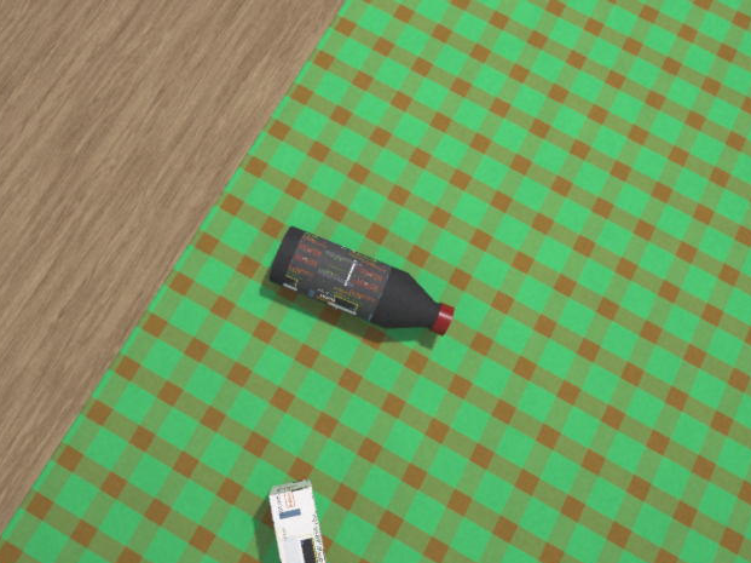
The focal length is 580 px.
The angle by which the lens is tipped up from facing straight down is 15 degrees.
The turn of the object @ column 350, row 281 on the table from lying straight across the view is 21 degrees.
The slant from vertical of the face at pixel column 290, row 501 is 90 degrees.
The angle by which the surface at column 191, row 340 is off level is 0 degrees.
